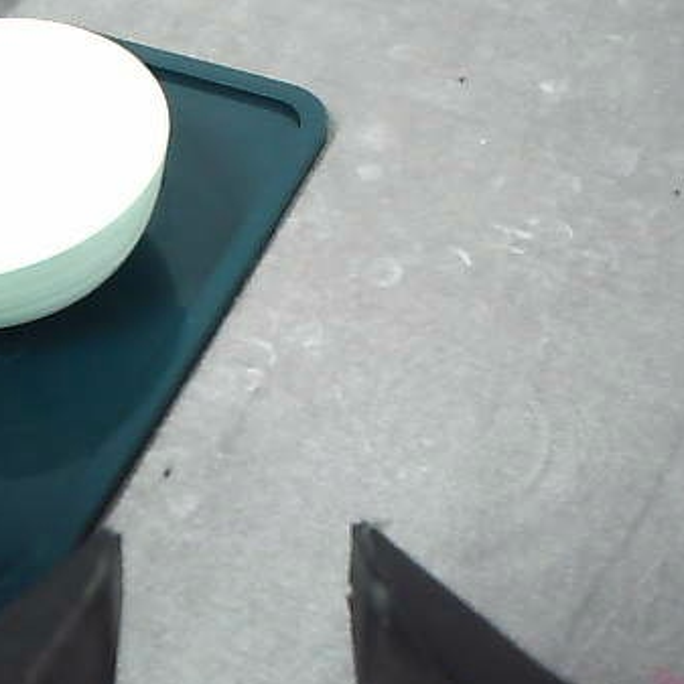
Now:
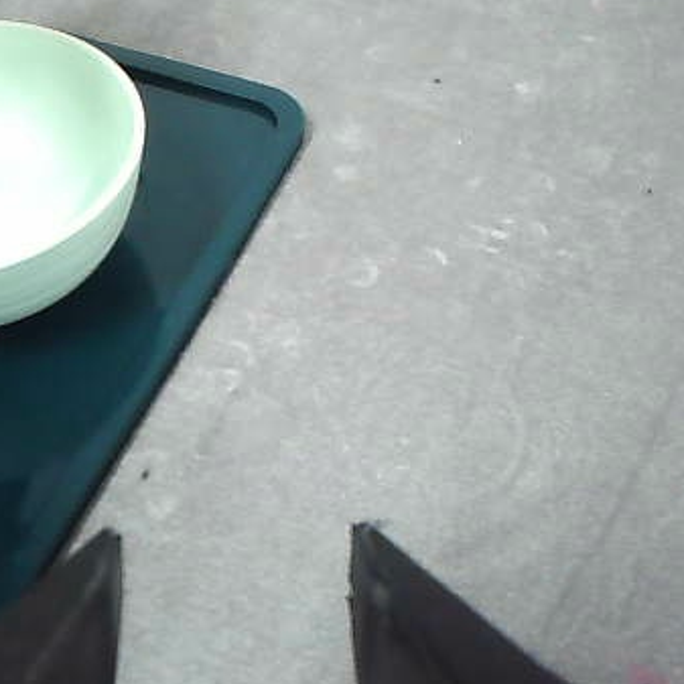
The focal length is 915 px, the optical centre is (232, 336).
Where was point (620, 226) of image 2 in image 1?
[646, 227]
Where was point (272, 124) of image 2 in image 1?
[297, 124]
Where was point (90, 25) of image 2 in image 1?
[115, 24]
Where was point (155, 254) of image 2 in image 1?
[177, 254]
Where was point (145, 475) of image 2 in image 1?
[167, 473]
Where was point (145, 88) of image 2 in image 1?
[170, 87]
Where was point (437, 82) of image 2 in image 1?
[461, 81]
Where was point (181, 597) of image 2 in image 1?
[203, 596]
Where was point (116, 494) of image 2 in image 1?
[138, 491]
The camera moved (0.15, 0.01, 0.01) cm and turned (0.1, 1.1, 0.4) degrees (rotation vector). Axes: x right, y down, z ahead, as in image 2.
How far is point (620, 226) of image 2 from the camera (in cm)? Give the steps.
Same point in image 1: (646, 227)
Lens distortion: small
With the camera's turn undone = (646, 227) rotated by (-0.1, -1.1, -0.4) degrees = (624, 227)
Shift in x = 624 - 620 = 4 px, too small to triangulate
Depth by eye ≈ 36.5 cm
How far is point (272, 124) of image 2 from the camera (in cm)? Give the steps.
Same point in image 1: (297, 124)
Lens distortion: small
With the camera's turn undone = (297, 124) rotated by (-0.1, -1.1, -0.4) degrees = (278, 126)
Shift in x = 278 - 272 = 6 px, too small to triangulate
Depth by eye ≈ 39.8 cm
